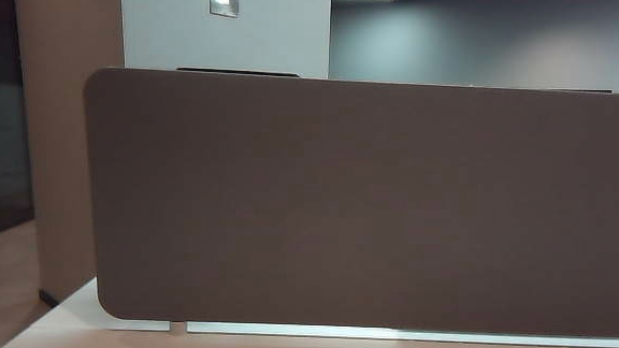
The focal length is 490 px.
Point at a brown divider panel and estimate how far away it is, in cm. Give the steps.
Pixel: (386, 203)
Edge pixels: (370, 326), (380, 84)
Apparent size = sqrt((380 - 370)^2 + (326 - 84)^2) = 242 px
Physical size: about 31.9 cm
Distance from the camera = focal length * physical size / apparent size = 490 * 31.9 / 242 = 64.6 cm
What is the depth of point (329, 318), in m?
0.672
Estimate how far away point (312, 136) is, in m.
0.589
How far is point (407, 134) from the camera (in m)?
0.590
